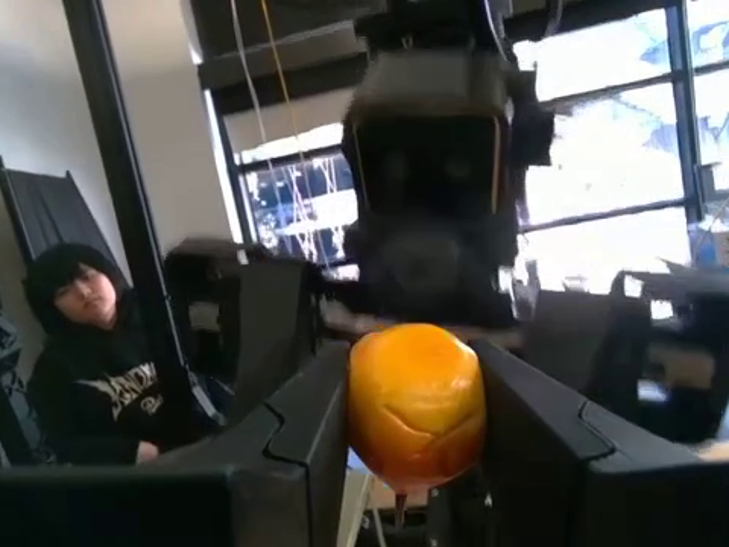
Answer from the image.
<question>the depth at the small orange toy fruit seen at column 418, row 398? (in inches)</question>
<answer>By my estimate, the small orange toy fruit seen at column 418, row 398 is 3 in from the camera.</answer>
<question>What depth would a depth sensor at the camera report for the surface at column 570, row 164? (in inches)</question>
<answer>The surface at column 570, row 164 sits 131 in from the camera.</answer>
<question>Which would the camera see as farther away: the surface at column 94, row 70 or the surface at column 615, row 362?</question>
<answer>Looking at the surface at column 94, row 70 and the surface at column 615, row 362, the one further back is the surface at column 94, row 70.</answer>
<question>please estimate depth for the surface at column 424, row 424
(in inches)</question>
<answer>The distance between the lens and the surface at column 424, row 424 is 3 in.</answer>
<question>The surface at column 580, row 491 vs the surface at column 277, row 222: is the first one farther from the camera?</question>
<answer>No.</answer>
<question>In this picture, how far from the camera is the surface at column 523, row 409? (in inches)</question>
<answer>Looking through the camera, the surface at column 523, row 409 is about 3 in away.</answer>
